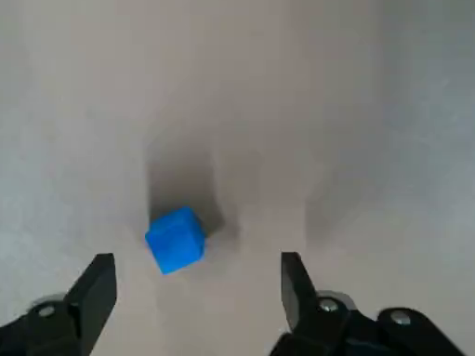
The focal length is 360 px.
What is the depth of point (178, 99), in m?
0.165
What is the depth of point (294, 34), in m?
0.161
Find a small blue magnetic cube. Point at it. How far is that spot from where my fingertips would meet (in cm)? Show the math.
Where the fingertips would meet: pixel (200, 261), depth ≈ 15.6 cm
Small blue magnetic cube: pixel (175, 240), depth ≈ 15.6 cm
Forward = object depth − fingertip depth = 15.6 − 15.6 = 0.0 cm
Right of the fingertips ≈ -1.1 cm
Down from the fingertips ≈ -0.9 cm
Total distance = √(forward² + right² + down²) = √(0.0² + (-1.1)² + (-0.9)²) = 1.4 cm
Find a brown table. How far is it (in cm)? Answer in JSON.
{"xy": [367, 51], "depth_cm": 16.1}
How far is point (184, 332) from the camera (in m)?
0.182
